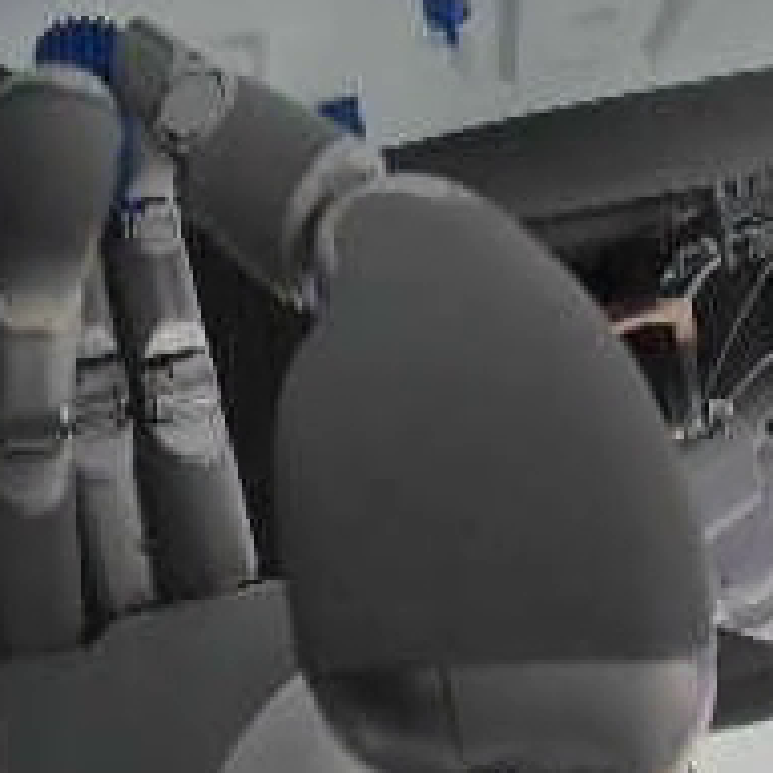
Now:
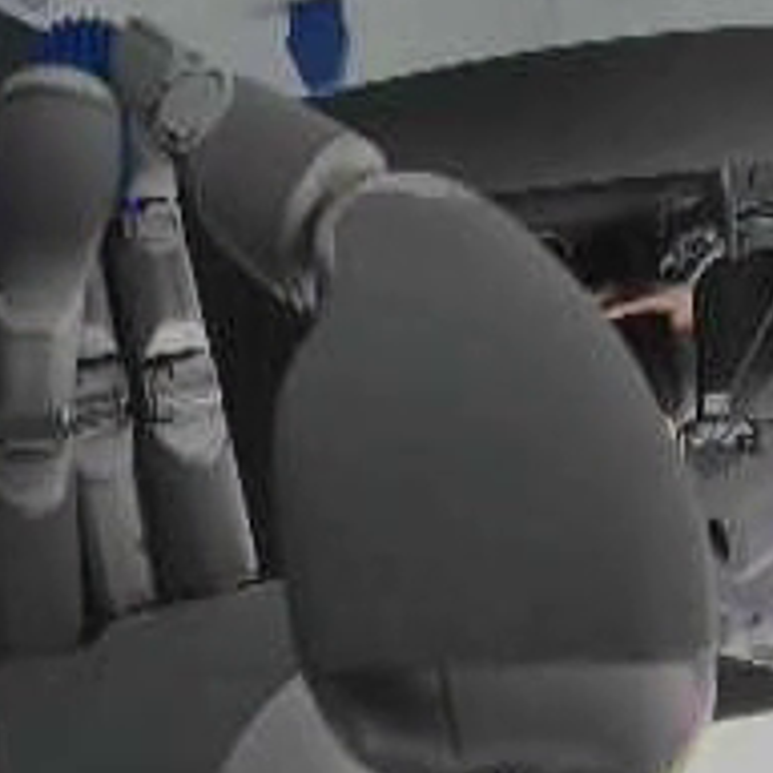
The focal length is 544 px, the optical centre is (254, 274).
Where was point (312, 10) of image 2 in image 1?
[334, 109]
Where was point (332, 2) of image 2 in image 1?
[351, 102]
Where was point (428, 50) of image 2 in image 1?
[422, 125]
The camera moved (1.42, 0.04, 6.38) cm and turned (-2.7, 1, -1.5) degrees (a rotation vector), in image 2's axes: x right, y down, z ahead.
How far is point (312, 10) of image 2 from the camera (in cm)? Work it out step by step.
In image 1: (334, 109)
Lens distortion: too large to triangulate
Estimated depth ≈ 16.6 cm
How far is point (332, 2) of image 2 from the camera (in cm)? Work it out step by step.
In image 1: (351, 102)
Lens distortion: too large to triangulate
Estimated depth ≈ 16.6 cm
